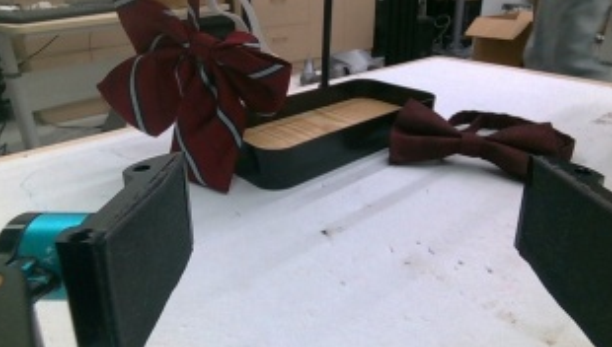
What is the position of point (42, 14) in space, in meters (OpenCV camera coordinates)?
(-0.779, -0.470, 1.252)

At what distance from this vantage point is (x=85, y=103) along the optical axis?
2.389 m

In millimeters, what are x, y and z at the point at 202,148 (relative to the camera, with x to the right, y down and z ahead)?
(-72, -17, 298)

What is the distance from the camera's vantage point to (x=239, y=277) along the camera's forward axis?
21.6cm

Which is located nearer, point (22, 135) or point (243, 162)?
point (243, 162)

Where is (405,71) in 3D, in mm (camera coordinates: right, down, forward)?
(144, -147, 611)

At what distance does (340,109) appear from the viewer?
42.5 centimetres

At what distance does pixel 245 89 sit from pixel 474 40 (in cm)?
218.6

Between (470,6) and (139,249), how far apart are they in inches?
159.31

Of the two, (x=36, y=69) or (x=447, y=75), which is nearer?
(x=447, y=75)

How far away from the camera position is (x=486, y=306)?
0.640 ft

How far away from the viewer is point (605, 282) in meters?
0.074

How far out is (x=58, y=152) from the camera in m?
0.362

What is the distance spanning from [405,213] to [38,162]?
28.8 centimetres

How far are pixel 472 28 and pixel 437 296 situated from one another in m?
2.231

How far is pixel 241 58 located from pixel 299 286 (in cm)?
15.0

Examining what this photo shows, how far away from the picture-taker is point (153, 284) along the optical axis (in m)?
0.081

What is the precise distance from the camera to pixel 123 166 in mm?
336

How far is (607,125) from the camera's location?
1.322 feet

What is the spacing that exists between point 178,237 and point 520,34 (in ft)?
7.709

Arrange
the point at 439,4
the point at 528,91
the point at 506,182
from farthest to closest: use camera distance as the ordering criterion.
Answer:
the point at 439,4 > the point at 528,91 > the point at 506,182

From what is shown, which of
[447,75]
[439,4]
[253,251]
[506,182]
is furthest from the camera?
[439,4]

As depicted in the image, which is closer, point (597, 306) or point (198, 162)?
point (597, 306)
